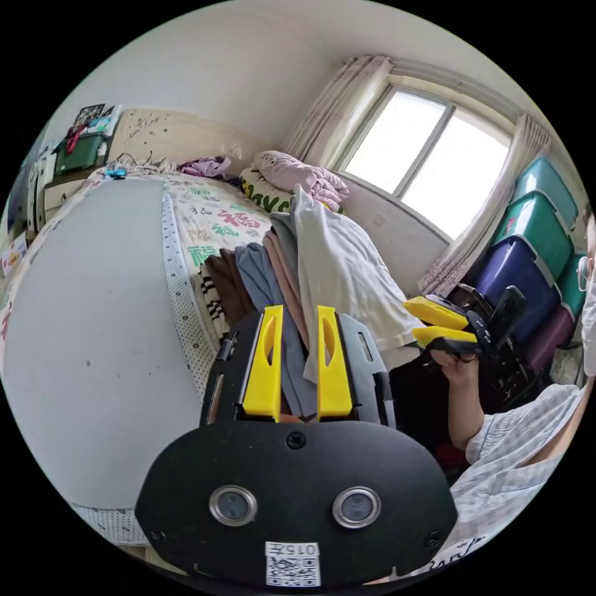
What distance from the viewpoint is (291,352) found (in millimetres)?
350

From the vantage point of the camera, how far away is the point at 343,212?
1.667m

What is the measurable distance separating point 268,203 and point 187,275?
1.225 m

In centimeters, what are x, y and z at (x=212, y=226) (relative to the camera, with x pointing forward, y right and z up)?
(71.4, -41.7, 36.7)

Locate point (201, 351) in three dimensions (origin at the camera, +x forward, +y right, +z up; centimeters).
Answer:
(29.3, -18.9, -9.1)

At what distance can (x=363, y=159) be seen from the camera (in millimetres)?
1713

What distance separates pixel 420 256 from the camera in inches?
54.53

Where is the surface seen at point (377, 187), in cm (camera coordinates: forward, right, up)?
(160.9, 87.8, 132.3)

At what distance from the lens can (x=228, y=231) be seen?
743 millimetres

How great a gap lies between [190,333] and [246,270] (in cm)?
21.3

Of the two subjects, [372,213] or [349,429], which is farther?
[372,213]

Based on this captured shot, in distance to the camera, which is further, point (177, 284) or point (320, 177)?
point (320, 177)

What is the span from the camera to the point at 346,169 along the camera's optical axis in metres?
1.893

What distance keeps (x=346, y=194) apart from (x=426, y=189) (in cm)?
93.8

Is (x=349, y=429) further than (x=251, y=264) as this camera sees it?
No

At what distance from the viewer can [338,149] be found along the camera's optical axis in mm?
1664

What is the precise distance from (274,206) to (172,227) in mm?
971

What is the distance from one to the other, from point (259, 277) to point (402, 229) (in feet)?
5.425

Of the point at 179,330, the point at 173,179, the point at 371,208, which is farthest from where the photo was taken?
the point at 371,208

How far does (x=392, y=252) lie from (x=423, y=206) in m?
0.693

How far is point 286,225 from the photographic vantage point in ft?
1.529

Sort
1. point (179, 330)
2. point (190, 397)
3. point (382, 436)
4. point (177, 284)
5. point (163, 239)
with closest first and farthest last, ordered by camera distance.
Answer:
point (382, 436) → point (190, 397) → point (179, 330) → point (177, 284) → point (163, 239)

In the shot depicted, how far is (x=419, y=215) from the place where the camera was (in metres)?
1.372
